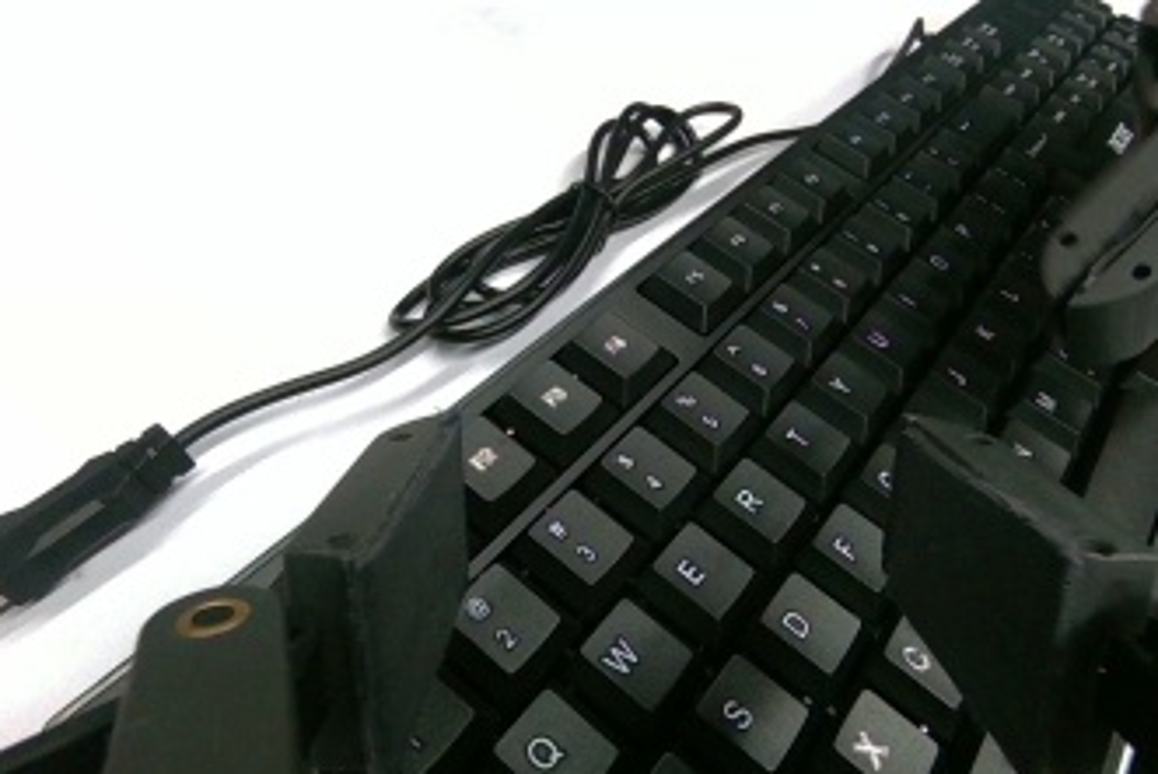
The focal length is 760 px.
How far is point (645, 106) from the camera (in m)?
0.231
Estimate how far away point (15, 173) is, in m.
0.186
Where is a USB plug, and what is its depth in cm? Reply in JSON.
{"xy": [54, 534], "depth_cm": 12.5}
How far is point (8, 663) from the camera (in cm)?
12.0
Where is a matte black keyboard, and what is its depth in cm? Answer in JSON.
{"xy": [697, 691], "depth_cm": 12.0}
